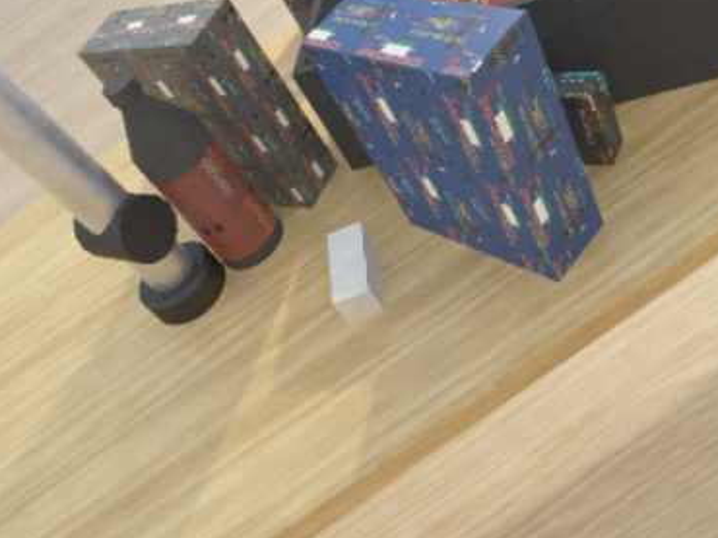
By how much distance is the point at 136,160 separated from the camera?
0.700 metres

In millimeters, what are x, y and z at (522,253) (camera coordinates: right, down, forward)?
(123, -12, 609)

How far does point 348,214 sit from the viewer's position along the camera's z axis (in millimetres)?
769

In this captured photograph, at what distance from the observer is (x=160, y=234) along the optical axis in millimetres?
722

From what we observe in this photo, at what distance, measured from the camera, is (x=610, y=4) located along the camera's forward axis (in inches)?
24.60

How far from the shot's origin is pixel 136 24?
73.8 cm

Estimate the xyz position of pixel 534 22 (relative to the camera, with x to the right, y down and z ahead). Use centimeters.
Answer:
(13.8, -19.4, 64.7)

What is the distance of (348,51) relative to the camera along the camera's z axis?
55.2 cm

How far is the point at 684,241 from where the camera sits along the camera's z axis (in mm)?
580

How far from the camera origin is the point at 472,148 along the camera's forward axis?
53.5 cm

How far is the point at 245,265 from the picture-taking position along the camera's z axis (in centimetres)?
78.2
